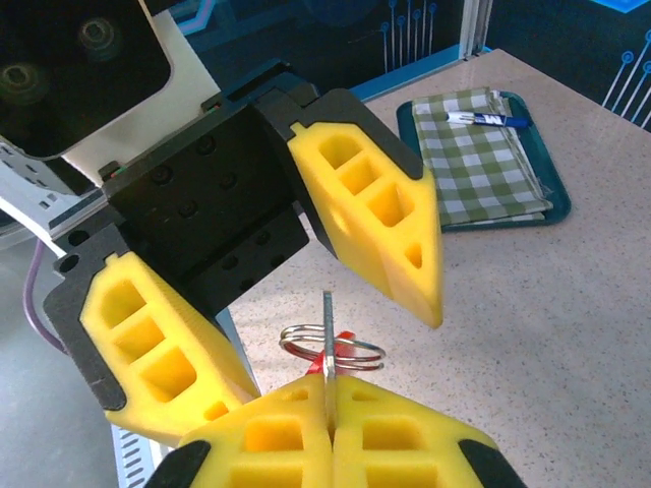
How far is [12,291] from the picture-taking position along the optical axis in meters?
0.607

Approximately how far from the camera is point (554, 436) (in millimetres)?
396

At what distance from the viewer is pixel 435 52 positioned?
865 millimetres

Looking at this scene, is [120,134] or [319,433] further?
[120,134]

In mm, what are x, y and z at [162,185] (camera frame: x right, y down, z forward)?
(-51, -19, 123)

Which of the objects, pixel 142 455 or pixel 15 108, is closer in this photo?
pixel 15 108

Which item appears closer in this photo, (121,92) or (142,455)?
(121,92)

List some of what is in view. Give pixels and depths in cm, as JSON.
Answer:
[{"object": "pen", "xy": [486, 119], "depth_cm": 66.6}]

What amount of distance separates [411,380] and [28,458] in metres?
0.453

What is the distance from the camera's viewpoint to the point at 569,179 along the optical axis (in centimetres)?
59.0

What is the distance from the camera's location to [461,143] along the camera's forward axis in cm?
65.6

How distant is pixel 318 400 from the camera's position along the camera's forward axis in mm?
78

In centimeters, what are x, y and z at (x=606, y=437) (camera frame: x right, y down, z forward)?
(27.6, 18.7, 38.9)

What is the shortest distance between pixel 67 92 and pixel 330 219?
77 millimetres

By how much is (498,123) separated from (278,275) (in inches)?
17.45

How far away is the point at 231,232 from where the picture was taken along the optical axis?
0.148 meters

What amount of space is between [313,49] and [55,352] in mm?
649

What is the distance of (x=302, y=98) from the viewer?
0.124m
